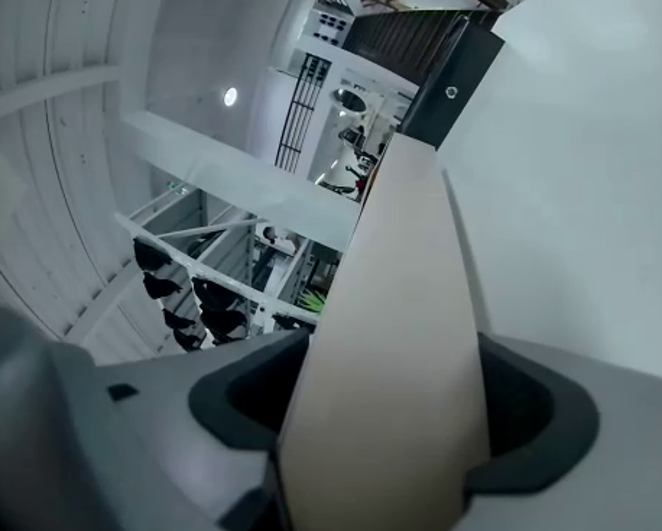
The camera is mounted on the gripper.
<question>Say the depth of the spot at pixel (445, 29). Answer in meters. Number only.</question>
<answer>1.73</answer>
<question>camera to the spot at pixel (417, 65) distance pls
Answer in meters. Number only.</question>
<answer>2.38</answer>
<question>How much distance lies between the spot at pixel (417, 65) and the spot at pixel (279, 93), point to point? Answer in meters. Number only.</question>
<answer>5.06</answer>
<question>Which is further off, the spot at pixel (547, 232) or the spot at pixel (256, 100)?</question>
<answer>spot at pixel (256, 100)</answer>
